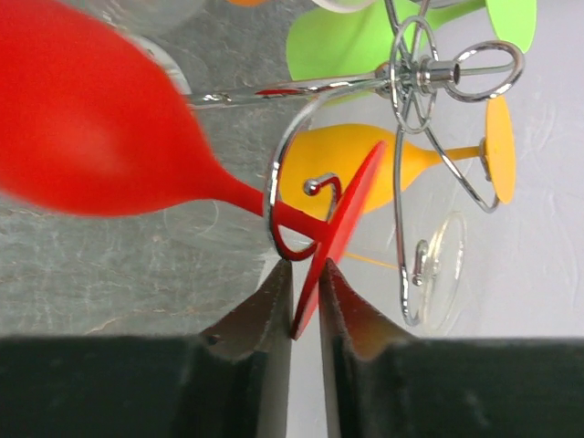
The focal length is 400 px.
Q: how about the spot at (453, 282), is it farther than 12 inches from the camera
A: yes
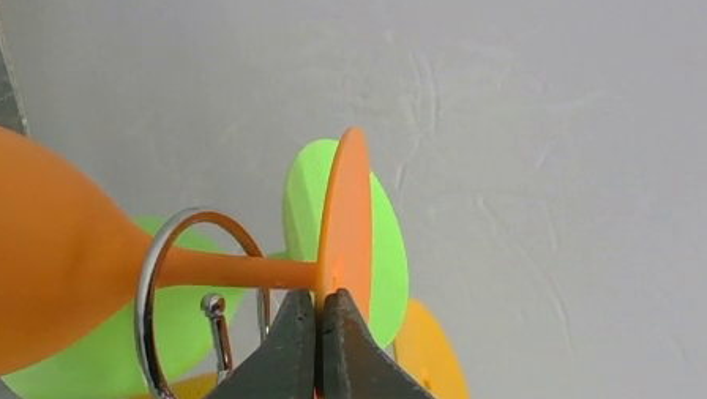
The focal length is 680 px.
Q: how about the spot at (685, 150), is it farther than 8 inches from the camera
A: yes
